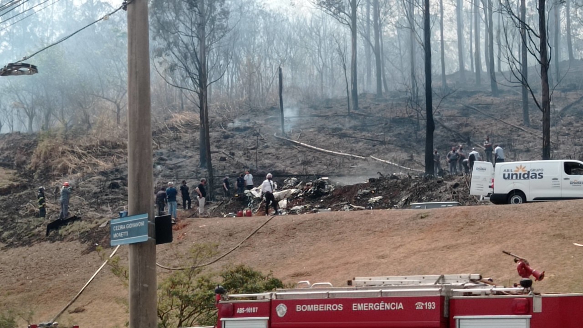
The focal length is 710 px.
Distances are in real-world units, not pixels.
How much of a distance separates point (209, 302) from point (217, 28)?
113 ft

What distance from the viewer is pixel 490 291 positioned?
7.45 meters

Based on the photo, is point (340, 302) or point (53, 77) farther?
point (53, 77)

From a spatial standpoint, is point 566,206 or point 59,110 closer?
point 566,206

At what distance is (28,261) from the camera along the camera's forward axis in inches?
1145

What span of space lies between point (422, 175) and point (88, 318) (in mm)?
23104

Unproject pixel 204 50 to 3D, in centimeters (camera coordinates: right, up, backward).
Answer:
(-522, 681, -4278)

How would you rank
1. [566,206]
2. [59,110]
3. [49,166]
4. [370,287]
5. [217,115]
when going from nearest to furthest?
[370,287] < [566,206] < [49,166] < [217,115] < [59,110]

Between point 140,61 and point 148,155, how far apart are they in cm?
128

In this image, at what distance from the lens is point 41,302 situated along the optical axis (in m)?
24.2

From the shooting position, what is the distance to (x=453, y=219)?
22.6m

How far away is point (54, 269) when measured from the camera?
90.2ft

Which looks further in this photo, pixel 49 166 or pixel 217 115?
pixel 217 115

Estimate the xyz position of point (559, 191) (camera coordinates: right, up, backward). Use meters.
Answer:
(9.48, -0.97, -25.09)

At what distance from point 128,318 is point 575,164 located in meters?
16.3

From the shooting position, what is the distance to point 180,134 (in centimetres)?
5116

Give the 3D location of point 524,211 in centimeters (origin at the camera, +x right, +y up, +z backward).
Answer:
(727, -147, -2214)

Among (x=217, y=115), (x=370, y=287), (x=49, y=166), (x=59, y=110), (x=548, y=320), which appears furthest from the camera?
(x=59, y=110)

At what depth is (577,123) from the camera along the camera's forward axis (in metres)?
52.2

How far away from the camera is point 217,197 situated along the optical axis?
129ft

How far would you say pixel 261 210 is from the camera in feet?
105

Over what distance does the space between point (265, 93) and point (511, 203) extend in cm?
4371

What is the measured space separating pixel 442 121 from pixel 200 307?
42132 millimetres
